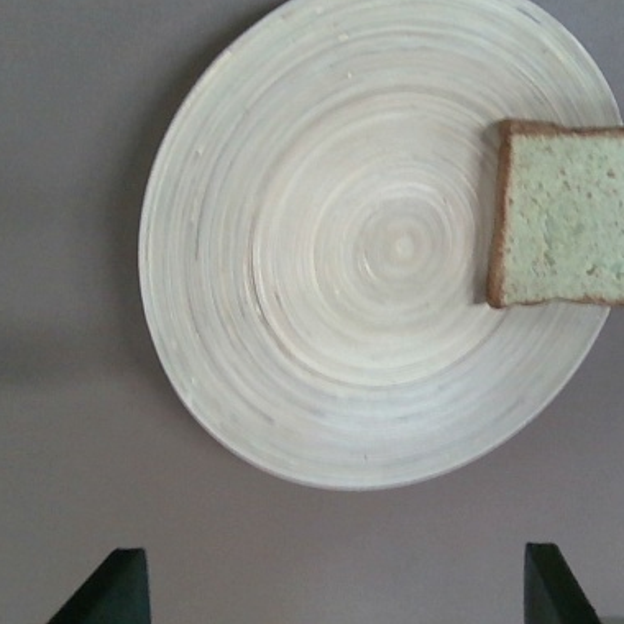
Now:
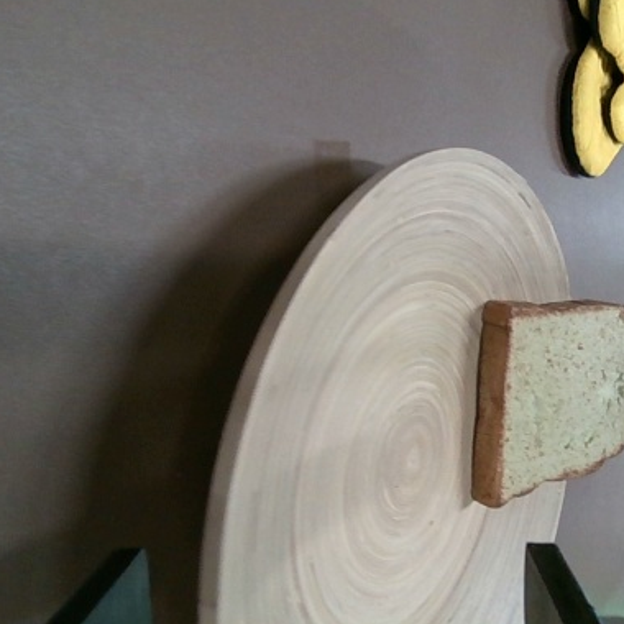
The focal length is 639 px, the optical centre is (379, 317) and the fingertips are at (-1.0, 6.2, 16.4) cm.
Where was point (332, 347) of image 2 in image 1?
[283, 136]
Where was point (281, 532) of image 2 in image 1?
[234, 258]
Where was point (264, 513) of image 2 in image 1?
[208, 238]
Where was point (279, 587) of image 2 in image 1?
[234, 294]
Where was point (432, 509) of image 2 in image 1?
[430, 295]
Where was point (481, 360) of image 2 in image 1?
[497, 174]
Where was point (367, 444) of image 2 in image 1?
[341, 221]
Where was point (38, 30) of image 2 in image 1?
out of view
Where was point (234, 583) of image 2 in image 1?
[168, 270]
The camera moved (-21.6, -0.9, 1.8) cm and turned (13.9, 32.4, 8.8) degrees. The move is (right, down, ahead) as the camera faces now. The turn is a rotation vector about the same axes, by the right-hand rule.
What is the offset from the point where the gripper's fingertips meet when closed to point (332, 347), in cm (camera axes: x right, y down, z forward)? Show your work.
Match in image 1: (283, 136)
Lens distortion: small
Without the rotation = (283, 136) rotated by (-13.9, -32.4, -8.8) degrees = (-185, 324)
Disparity in x = -185 - 332 = -517 px
Pixels from centre = -185 - 379 = -564 px
Depth = (focal length × move right - pixels from centre × move ahead) / disparity = (639 × (-21.6) - (-564) × 1.8) / (-517) = (-13802.4 - (-1015.2)) / (-517) = -12787.2 / (-517) = 24.7 cm
Right of the camera = (x - centre x) × depth / focal length = (332 - 379) × 24.7 / 639 = -1.8 cm
Down from the camera = (y - centre y) × depth / focal length = (347 - 317) × 24.7 / 639 = 1.2 cm
From the fingertips = (right, down, depth) - fingertips = (-1.8, 1.2, 24.7) - (-1.0, 6.2, 16.4) = (-0.8, -5.0, 8.3) cm
Between the fingers? no
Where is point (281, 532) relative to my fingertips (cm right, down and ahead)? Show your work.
Match in image 1: (234, 258)
Lens distortion: small
Without the rotation = (234, 258) rotated by (-13.9, -32.4, -8.8) degrees = (-268, 495)
Disparity in x = -268 - 281 = -549 px
Pixels from centre = -268 - 379 = -647 px
Depth = (focal length × move right - pixels from centre × move ahead) / disparity = (639 × (-21.6) - (-647) × 1.8) / (-549) = (-13802.4 - (-1164.6)) / (-549) = -12637.8 / (-549) = 23.0 cm
Right of the camera = (x - centre x) × depth / focal length = (281 - 379) × 23.0 / 639 = -3.5 cm
Down from the camera = (y - centre y) × depth / focal length = (532 - 317) × 23.0 / 639 = 7.7 cm
From the fingertips = (right, down, depth) - fingertips = (-3.5, 7.7, 23.0) - (-1.0, 6.2, 16.4) = (-2.5, 1.5, 6.6) cm
Between the fingers? no
